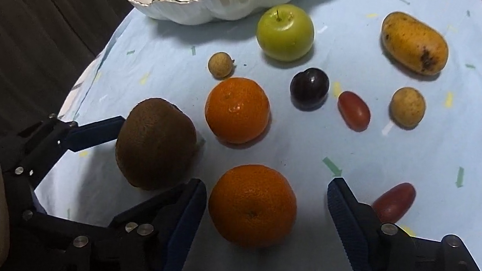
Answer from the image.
If the gripper ignored the item closer to the image's bottom edge, which of the green apple or the kiwi would it pick?
the green apple

If the arm must stay on the far side of the green apple from the kiwi, which side of the green apple should it be on, right or left?
right

In a selfie-style mirrored version of this photo, is the kiwi on the right side?
yes

If the camera pans right, will the mango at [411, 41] drift toward the middle of the frame?
yes

Should I tell a person facing the camera to turn to their left from the green apple to find the mango?
yes

